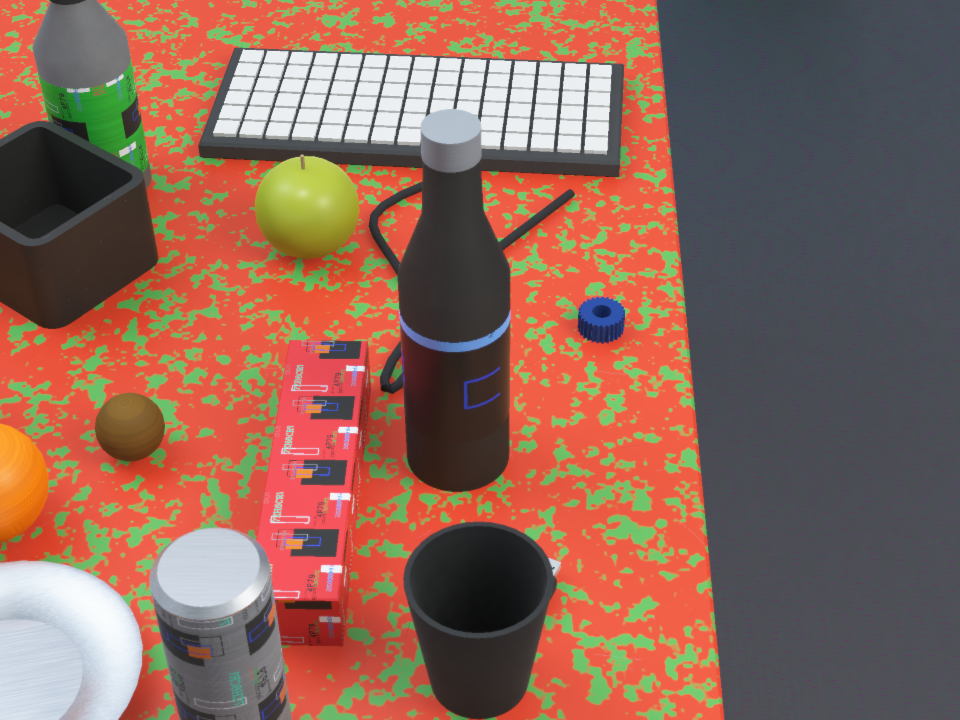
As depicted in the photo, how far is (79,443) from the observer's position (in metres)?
0.965

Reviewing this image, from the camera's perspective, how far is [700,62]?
8.608 ft

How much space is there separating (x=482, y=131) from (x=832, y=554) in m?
0.888

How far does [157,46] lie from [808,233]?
1.241 meters

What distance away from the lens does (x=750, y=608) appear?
180.7 cm

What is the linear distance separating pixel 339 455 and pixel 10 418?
0.721 ft

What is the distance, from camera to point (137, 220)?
3.453ft

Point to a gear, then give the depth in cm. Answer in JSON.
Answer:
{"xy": [601, 319], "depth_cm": 102.1}

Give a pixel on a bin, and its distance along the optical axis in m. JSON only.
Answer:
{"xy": [81, 247], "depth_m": 1.022}

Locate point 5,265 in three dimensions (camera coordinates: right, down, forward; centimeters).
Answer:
(-29.8, -5.9, 102.5)

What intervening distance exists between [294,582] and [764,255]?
5.018ft

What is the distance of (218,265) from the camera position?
1.086 m

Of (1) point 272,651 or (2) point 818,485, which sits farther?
(2) point 818,485

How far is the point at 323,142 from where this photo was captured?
3.821ft

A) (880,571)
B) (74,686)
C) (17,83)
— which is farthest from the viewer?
(880,571)

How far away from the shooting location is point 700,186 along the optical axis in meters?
2.379

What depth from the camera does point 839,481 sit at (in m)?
1.947

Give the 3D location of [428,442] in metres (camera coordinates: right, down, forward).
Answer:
(-0.029, 0.046, 0.913)

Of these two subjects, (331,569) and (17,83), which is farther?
(17,83)
